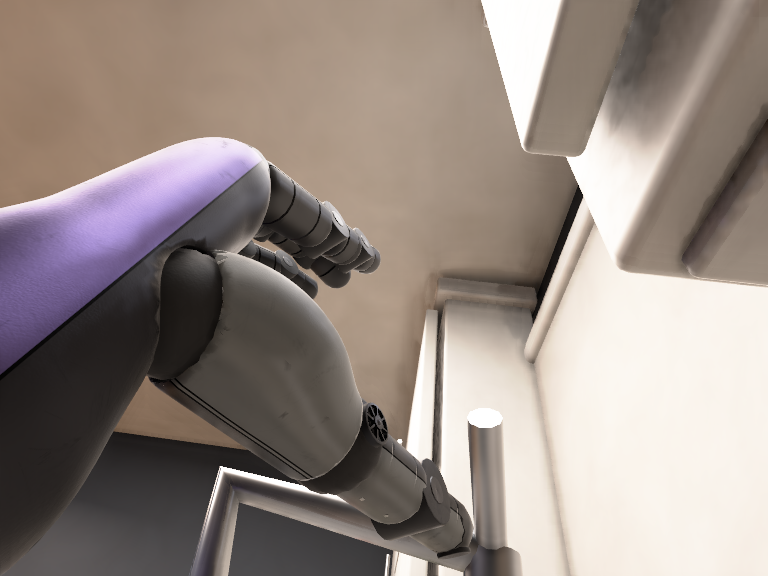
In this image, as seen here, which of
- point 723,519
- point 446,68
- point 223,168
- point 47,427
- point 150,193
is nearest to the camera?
point 47,427

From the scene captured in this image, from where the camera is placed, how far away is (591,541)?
1.01m

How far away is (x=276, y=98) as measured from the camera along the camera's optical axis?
5.069ft

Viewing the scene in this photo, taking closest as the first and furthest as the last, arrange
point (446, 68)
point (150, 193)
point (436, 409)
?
point (150, 193), point (446, 68), point (436, 409)

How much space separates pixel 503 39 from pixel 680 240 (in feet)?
1.12

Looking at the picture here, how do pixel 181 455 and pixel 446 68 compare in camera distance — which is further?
pixel 181 455

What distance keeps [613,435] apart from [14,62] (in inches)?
88.22

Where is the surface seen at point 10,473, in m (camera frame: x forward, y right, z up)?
(0.076, -0.065, -0.032)

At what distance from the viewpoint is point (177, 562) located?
8.966ft

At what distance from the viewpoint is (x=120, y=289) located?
100 millimetres

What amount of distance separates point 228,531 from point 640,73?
1.399ft

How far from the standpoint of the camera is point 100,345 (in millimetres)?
92

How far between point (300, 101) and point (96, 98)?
30.66 inches

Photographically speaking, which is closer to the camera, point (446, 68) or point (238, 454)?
point (446, 68)

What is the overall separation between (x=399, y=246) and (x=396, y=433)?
151.7 centimetres

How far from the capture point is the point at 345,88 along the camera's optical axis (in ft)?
4.90

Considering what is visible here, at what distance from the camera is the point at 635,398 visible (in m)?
0.89

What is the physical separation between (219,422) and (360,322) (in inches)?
83.22

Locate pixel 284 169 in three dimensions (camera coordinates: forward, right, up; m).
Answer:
(1.724, -0.392, 0.466)

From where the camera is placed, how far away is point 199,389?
124 millimetres

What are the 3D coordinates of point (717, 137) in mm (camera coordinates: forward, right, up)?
(259, 197, 89)

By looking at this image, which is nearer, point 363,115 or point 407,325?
point 363,115

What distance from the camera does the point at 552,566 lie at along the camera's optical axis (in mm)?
1114
